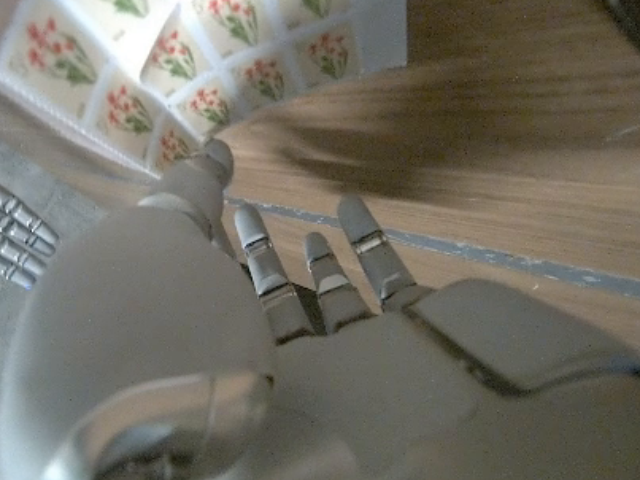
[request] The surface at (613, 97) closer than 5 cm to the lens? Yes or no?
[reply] no
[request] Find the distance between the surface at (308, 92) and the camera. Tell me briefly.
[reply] Somewhere near 15.9 cm.
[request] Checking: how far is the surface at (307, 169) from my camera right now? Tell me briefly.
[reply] Looks like 22.3 cm.
